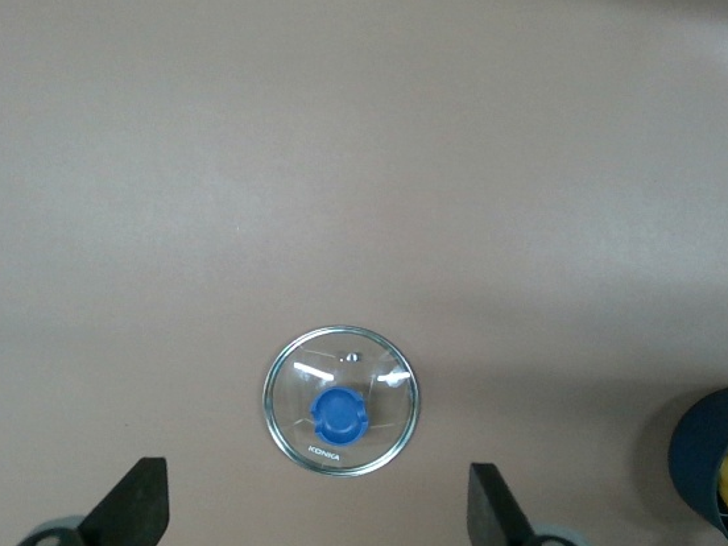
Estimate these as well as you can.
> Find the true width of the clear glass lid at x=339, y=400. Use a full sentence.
The true width of the clear glass lid at x=339, y=400 is 0.17 m.
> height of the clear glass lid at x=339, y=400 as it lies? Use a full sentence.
The clear glass lid at x=339, y=400 rises 0.05 m from the table.
